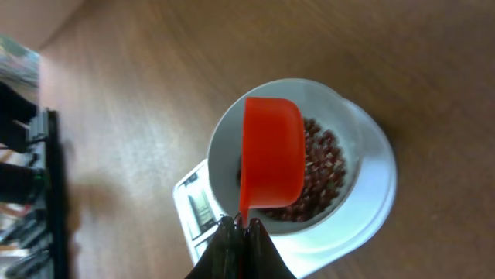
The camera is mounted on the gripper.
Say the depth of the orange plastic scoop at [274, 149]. 115 mm
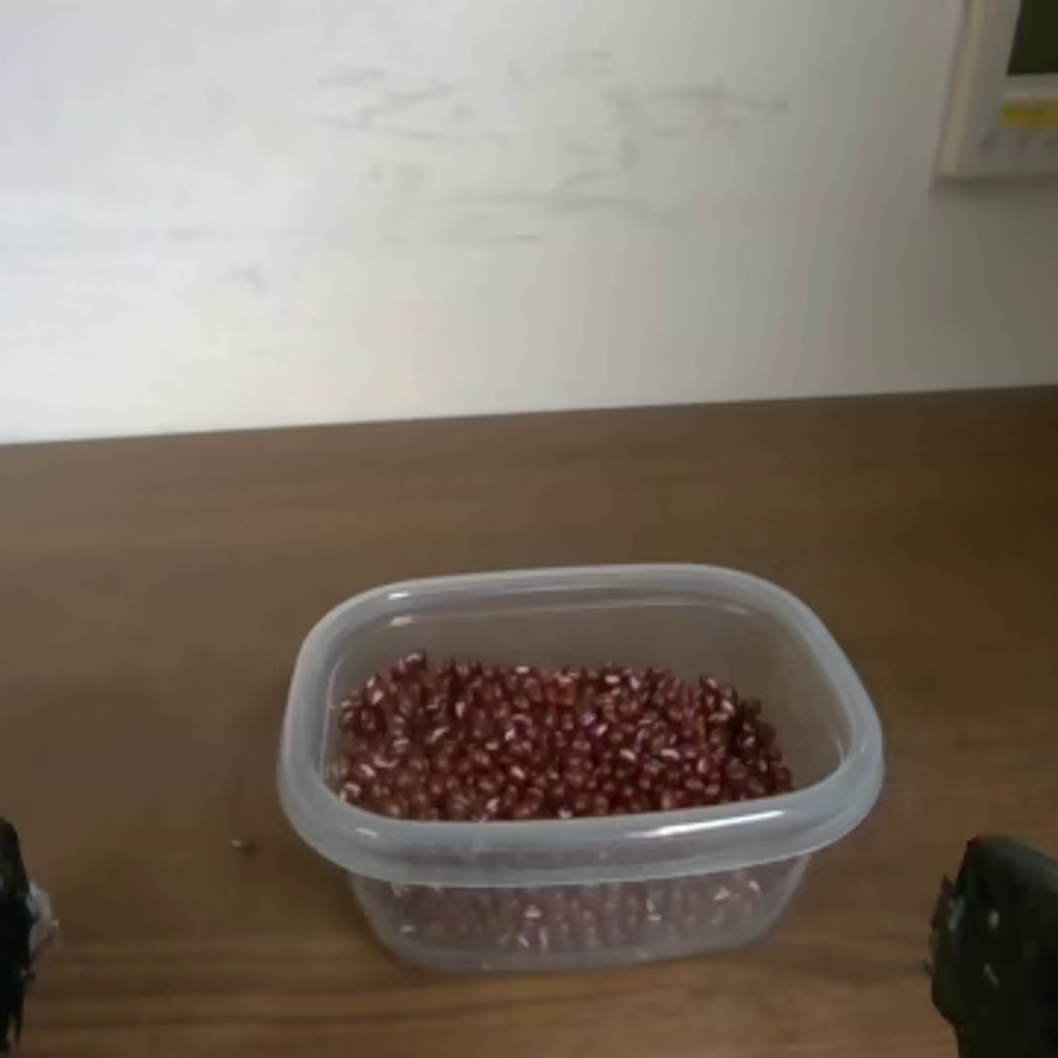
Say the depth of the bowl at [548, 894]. 243 mm
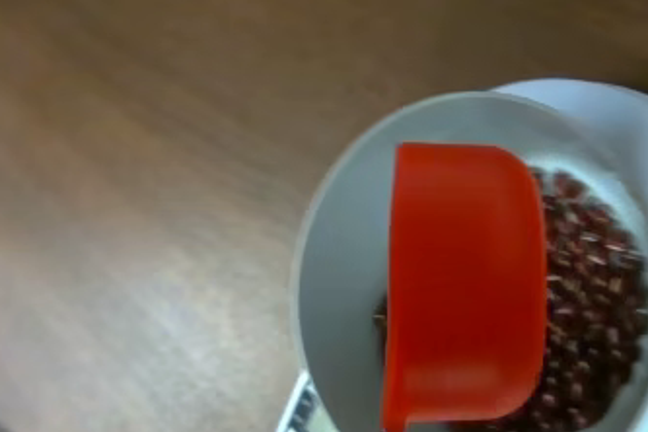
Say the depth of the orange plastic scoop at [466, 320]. 128 mm
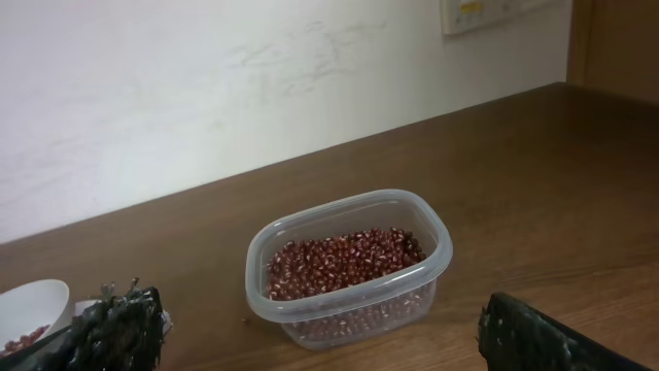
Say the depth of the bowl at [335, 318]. 246 mm
